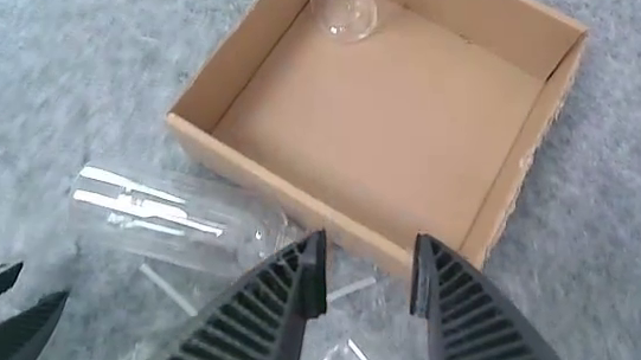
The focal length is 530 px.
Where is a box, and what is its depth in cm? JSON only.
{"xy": [391, 116], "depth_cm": 32.1}
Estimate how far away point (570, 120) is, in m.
0.327
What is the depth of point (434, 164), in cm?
31.1
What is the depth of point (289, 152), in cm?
30.6
